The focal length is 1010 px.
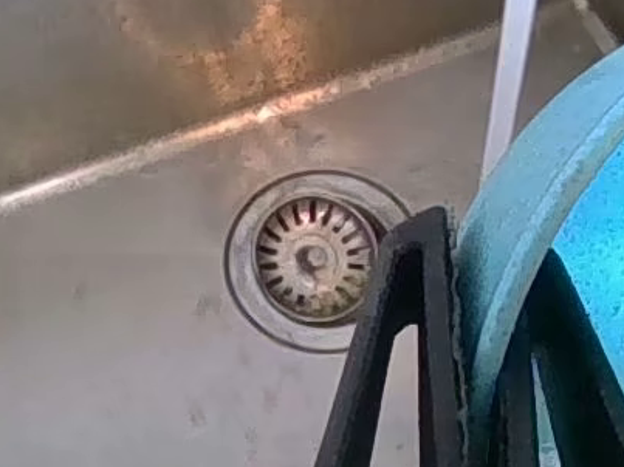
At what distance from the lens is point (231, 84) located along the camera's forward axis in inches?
24.50

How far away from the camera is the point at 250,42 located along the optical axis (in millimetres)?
598

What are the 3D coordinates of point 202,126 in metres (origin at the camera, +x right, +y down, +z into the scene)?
(-0.067, -0.065, 0.644)

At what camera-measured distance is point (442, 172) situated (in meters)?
0.646

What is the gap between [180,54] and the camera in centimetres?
58.2

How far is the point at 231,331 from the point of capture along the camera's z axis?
1.952ft

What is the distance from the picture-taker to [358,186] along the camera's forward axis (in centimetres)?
64.2

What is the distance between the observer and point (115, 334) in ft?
1.936

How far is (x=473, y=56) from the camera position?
0.684m

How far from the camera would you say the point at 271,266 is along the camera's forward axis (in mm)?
615
